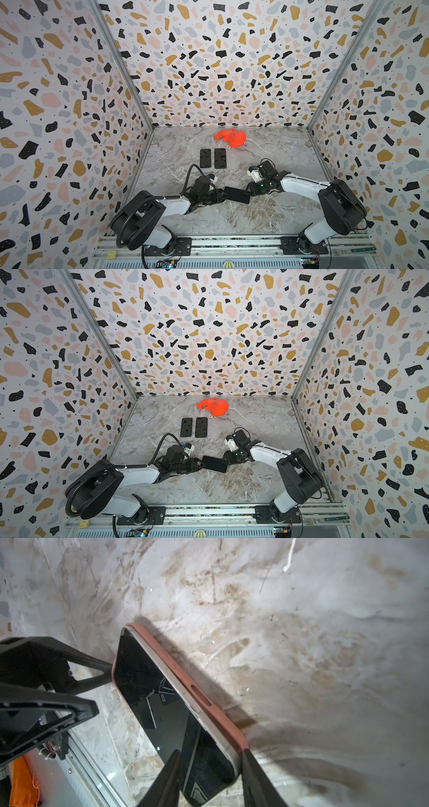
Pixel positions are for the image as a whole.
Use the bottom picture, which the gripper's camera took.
Question: Is the rounded matte pink case at 216,717 positioned less than 4 cm from the arm's fingertips?
A: Yes
B: No
Answer: A

